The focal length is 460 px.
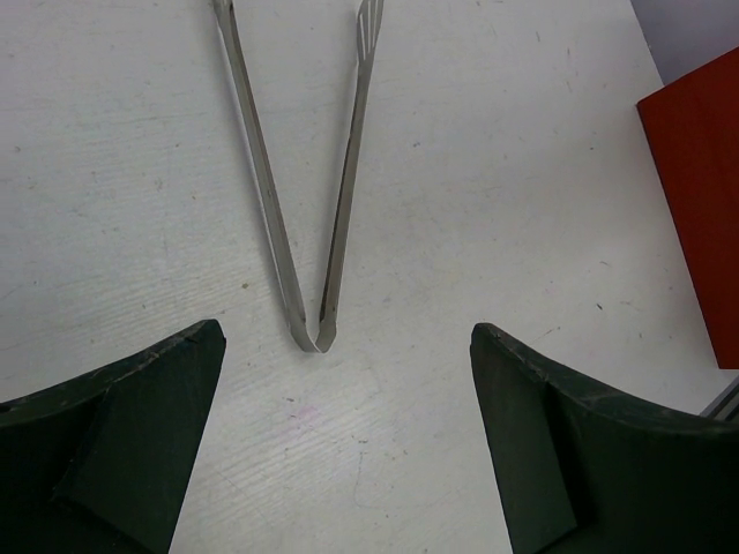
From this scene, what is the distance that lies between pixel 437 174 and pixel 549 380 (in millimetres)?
293

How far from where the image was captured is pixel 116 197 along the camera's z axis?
0.835ft

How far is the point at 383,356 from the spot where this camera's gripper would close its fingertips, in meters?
0.169

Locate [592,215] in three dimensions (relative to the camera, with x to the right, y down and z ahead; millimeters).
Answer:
(231, -66, 448)

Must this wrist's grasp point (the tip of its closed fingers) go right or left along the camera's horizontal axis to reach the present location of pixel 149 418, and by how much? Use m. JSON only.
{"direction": "left", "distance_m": 0.043}

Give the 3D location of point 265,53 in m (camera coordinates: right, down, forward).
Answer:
(-0.067, -0.159, 0.313)

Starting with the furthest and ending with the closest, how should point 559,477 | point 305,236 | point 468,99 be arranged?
point 468,99, point 305,236, point 559,477

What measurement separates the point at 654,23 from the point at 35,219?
718 mm

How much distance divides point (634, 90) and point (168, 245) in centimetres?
54.7

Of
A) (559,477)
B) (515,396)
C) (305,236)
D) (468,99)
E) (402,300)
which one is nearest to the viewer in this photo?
(559,477)

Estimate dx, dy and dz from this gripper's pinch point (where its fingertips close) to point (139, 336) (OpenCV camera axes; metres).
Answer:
(-0.116, 0.013, 0.098)

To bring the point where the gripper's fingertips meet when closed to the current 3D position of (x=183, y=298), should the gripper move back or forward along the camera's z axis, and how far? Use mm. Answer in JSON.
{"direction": "forward", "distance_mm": 112}

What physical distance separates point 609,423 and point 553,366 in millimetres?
36

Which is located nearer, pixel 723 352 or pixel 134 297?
pixel 134 297

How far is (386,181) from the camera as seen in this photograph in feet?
1.118

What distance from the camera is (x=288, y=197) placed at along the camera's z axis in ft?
0.991

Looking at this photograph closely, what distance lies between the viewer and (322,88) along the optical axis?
0.330m

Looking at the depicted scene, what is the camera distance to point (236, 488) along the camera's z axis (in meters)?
0.256

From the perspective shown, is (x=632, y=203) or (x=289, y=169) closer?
(x=289, y=169)

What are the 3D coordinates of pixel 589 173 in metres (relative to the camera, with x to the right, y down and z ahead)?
(0.232, -0.109, 0.457)

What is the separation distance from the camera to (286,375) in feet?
0.921

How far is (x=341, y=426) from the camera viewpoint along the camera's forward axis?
29.1cm

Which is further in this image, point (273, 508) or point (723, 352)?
point (723, 352)

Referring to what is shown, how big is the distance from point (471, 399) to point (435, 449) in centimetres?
4.8

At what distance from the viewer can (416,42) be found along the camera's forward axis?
38.1cm

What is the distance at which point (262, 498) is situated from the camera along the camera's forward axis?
0.859 ft
